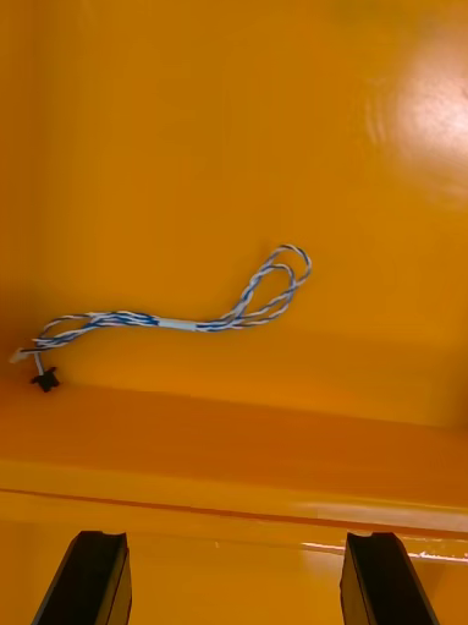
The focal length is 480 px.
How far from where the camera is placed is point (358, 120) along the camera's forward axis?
0.744ft

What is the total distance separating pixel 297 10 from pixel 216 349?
0.166 meters

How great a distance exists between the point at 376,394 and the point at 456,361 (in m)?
0.048

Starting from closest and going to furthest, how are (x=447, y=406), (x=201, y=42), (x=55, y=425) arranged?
(x=201, y=42)
(x=55, y=425)
(x=447, y=406)

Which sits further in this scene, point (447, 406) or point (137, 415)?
point (447, 406)

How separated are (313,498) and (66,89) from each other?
0.715 feet

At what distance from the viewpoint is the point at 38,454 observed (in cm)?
21.4

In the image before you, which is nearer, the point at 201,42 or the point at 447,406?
the point at 201,42

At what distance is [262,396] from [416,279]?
0.105m

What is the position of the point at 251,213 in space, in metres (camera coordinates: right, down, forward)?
(0.008, -0.049, 0.239)

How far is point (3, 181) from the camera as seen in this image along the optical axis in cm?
23.0

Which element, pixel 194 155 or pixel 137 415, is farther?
pixel 137 415

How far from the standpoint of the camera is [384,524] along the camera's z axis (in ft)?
0.739

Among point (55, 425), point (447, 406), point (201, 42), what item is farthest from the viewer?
point (447, 406)

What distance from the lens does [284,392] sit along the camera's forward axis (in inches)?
10.73

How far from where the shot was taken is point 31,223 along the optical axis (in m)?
0.237

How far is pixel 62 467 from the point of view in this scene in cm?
21.0

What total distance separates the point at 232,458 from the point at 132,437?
0.050m

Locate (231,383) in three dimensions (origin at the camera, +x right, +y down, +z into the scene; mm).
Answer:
(-1, 39, 269)

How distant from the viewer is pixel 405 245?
0.248 meters

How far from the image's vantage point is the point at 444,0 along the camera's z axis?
21.2 centimetres

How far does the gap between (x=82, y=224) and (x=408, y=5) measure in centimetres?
18.1

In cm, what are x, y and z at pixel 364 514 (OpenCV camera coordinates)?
(6.1, 9.4, 22.3)
